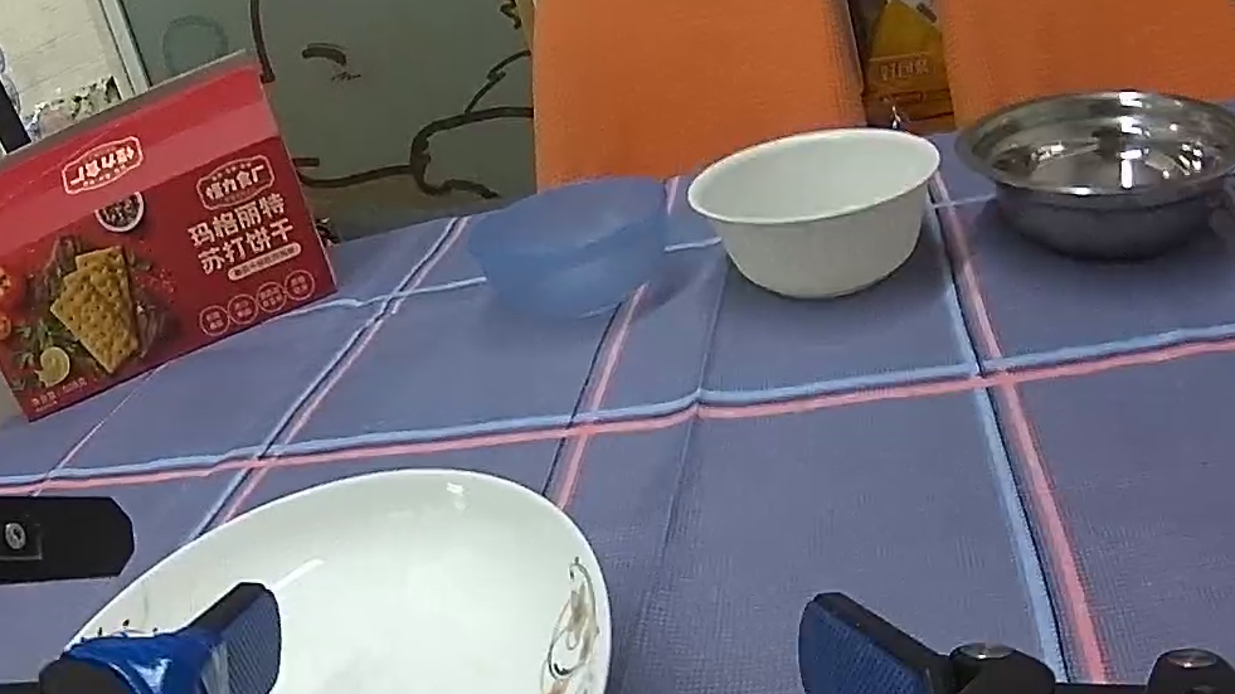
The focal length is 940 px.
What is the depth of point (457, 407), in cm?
39.8
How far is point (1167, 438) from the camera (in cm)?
24.7
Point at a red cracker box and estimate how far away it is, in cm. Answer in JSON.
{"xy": [144, 233], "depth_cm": 52.5}
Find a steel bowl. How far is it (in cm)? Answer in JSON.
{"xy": [1171, 154], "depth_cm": 36.1}
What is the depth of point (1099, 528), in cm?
22.8
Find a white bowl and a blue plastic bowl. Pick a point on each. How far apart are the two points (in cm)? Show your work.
White bowl: at (807, 239), depth ≈ 36.2 cm
Blue plastic bowl: at (612, 251), depth ≈ 41.6 cm
Offset across the image ≈ 7.5 cm
Depth offset = 41.6 - 36.2 = 5.4 cm
Total distance = sqrt(offset across the image^2 + depth offset^2) = sqrt(7.5^2 + 5.4^2) = 9.2 cm
